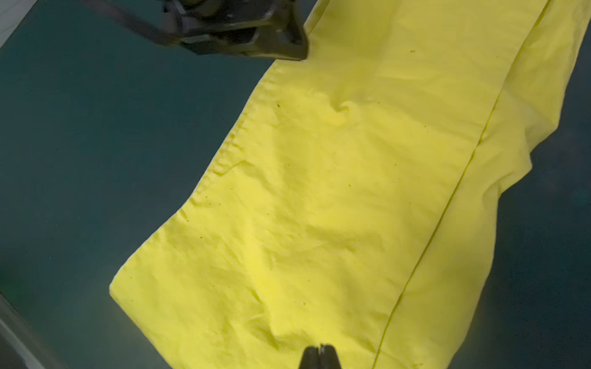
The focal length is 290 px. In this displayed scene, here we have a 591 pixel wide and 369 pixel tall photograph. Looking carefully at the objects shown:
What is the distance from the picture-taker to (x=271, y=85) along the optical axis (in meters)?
0.27

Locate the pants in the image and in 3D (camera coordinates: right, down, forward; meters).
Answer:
[339,199], at (0.035, 0.011, 0.220)

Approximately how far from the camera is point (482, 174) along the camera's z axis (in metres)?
0.20

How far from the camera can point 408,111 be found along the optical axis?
21.9cm

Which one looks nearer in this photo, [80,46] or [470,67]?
[470,67]

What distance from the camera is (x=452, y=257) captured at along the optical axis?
0.20m

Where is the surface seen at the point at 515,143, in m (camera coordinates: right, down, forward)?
(0.160, -0.027, 0.203)

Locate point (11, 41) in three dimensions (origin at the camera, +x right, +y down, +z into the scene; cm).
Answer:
(-43.5, -20.3, 47.7)

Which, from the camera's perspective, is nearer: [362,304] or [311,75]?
[362,304]

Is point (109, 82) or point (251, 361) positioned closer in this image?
point (251, 361)

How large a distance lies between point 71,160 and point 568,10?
0.52 meters

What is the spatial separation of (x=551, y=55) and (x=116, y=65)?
0.47m

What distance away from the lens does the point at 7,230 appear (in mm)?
351

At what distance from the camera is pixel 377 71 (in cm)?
24.5

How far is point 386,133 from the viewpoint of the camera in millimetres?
221

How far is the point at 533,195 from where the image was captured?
0.22 m

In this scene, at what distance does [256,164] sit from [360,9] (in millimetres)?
162

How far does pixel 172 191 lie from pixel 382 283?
0.752 ft
